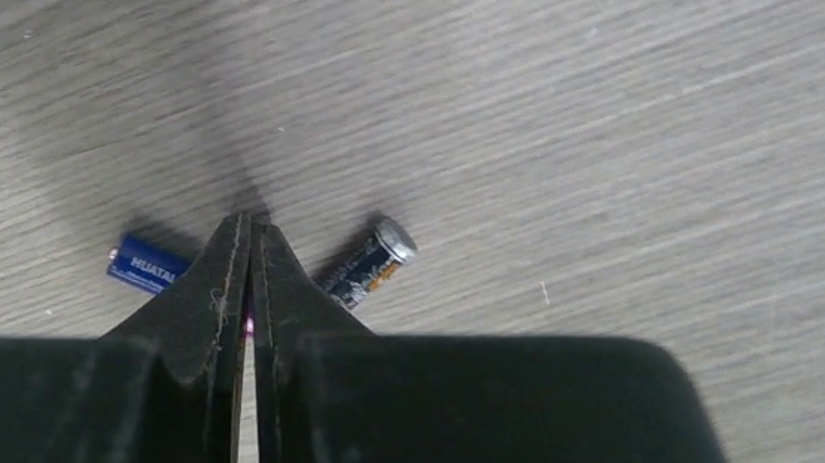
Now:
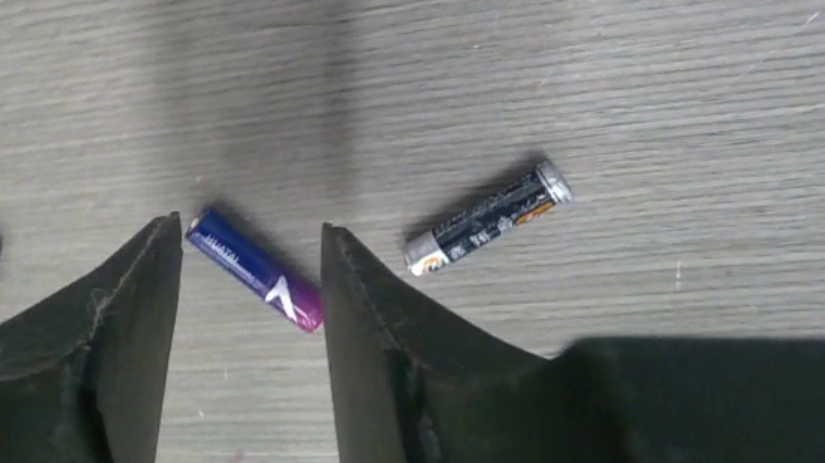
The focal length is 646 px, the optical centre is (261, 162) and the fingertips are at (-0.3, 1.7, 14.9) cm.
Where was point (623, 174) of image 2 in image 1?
[463, 214]
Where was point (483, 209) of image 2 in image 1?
[334, 281]
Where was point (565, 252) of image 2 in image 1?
[432, 297]
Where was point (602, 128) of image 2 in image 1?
[430, 177]
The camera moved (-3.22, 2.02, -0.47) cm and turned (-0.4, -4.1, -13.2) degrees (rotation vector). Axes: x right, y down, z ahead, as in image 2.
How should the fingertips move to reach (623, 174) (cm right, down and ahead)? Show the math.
Same point in image 1: (463, 214)
Lens distortion: small
Corrected for the turn = (463, 214) rotated by (0.4, 4.1, 13.2) degrees = (497, 262)
Shift in x = 497 - 623 = -126 px
Pixels from centre = 497 - 261 = 236 px
Depth = (focal length · move right - pixels from centre · move ahead) / shift = (646 · (-3.22) - 236 · (-0.47)) / (-126) = (-2080.12 - (-110.92)) / (-126) = -1969.2 / (-126) = 15.6 cm
Right of the camera = (x - centre x) · depth / focal length = (623 - 261) · 15.6 / 646 = 8.7 cm
Down from the camera = (y - centre y) · depth / focal length = (174 - 162) · 15.6 / 646 = 0.3 cm
Offset = (right, down, depth) - fingertips = (8.7, 0.3, 15.6) - (-0.3, 1.7, 14.9) = (9.0, -1.4, 0.7) cm
Would closing now pinch that exact spot? no
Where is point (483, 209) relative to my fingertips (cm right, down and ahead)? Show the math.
Same point in image 1: (334, 281)
Lens distortion: small
Corrected for the turn = (334, 281) rotated by (0.4, 4.1, 13.2) degrees = (352, 296)
Shift in x = 352 - 483 = -131 px
Pixels from centre = 352 - 261 = 91 px
Depth = (focal length · move right - pixels from centre · move ahead) / shift = (646 · (-3.22) - 91 · (-0.47)) / (-131) = (-2080.12 - (-42.77)) / (-131) = -2037.35 / (-131) = 15.6 cm
Right of the camera = (x - centre x) · depth / focal length = (483 - 261) · 15.6 / 646 = 5.4 cm
Down from the camera = (y - centre y) · depth / focal length = (209 - 162) · 15.6 / 646 = 1.1 cm
Offset = (right, down, depth) - fingertips = (5.4, 1.1, 15.6) - (-0.3, 1.7, 14.9) = (5.7, -0.6, 0.7) cm
Would closing now pinch that exact spot? no
